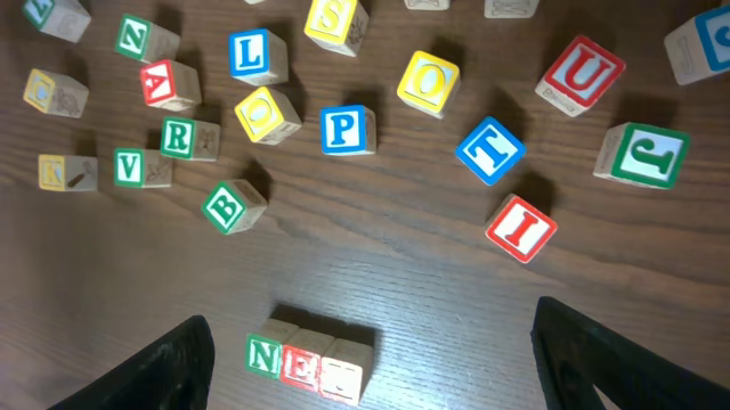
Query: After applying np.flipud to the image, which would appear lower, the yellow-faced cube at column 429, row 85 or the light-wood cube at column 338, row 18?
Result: the light-wood cube
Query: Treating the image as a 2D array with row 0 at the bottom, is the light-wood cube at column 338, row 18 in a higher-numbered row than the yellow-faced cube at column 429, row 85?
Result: yes
